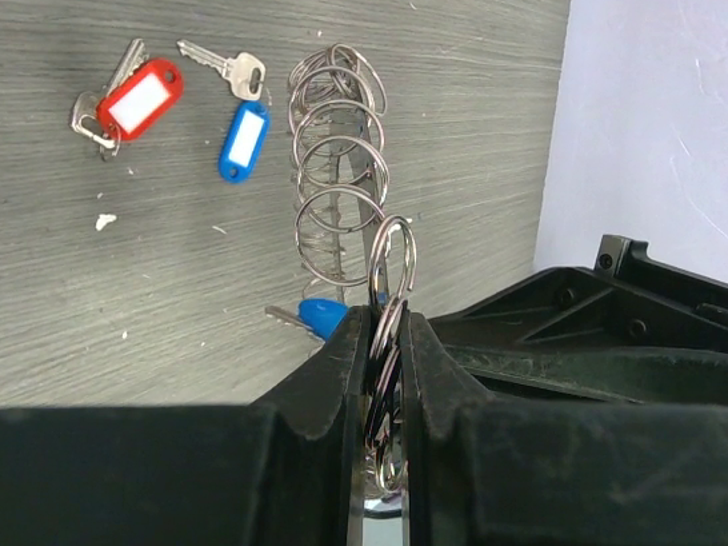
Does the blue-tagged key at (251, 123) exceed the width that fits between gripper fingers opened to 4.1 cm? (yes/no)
no

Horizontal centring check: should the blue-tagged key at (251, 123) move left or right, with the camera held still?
right

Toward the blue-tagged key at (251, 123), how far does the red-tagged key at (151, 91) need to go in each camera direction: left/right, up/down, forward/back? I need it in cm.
right: 3.7 cm, then down: 0.4 cm, then forward: 4.7 cm

